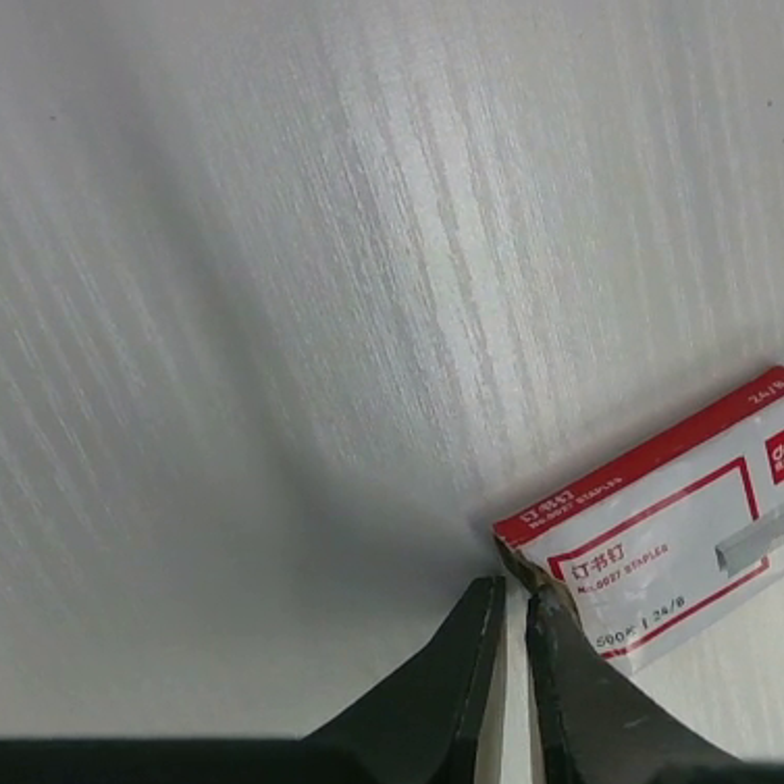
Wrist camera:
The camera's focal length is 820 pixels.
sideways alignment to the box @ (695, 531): 3.4 cm to the right.
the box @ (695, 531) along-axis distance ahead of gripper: 1.2 cm.
